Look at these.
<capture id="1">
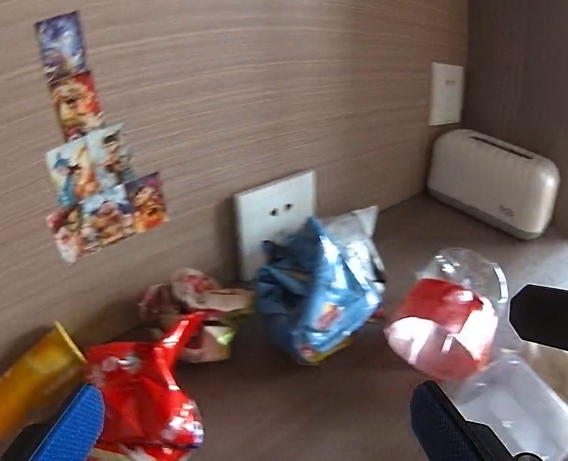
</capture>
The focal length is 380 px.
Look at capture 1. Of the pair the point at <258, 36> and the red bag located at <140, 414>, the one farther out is the point at <258, 36>.
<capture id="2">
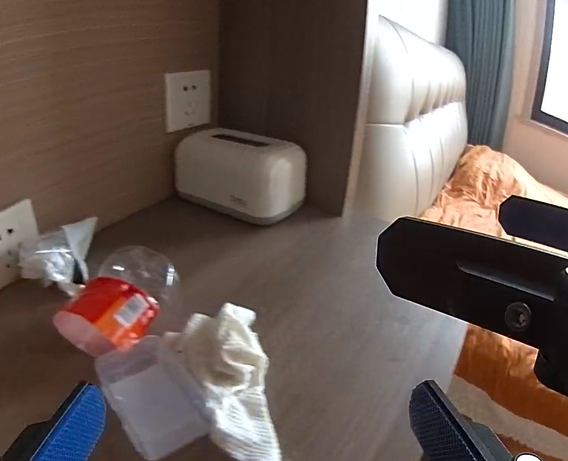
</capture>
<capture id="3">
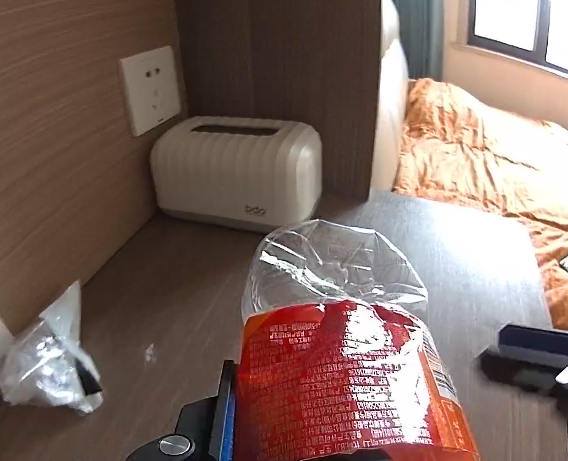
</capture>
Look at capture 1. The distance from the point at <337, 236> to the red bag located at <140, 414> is 203 mm.
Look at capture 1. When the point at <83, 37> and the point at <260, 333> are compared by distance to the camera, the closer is the point at <83, 37>.
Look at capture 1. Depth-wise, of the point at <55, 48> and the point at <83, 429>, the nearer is the point at <83, 429>.
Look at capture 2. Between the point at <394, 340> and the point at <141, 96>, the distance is 405 mm.
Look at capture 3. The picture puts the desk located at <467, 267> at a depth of 341 mm.
